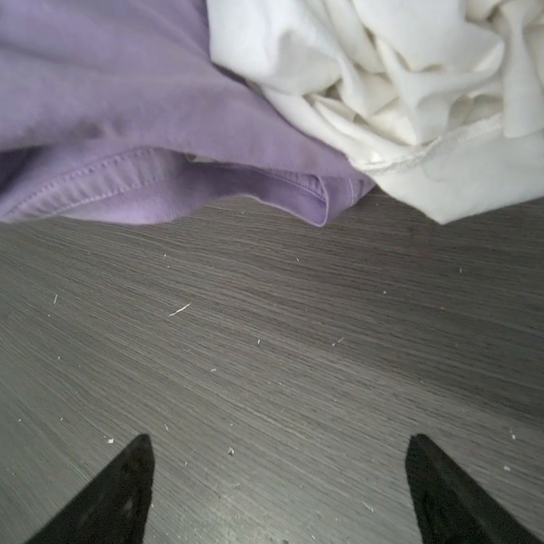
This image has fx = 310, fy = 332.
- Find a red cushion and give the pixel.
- No red cushion in view
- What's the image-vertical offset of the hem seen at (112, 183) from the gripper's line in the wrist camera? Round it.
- 7 centimeters up
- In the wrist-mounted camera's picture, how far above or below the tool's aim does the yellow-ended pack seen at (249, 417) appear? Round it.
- Can't see any yellow-ended pack
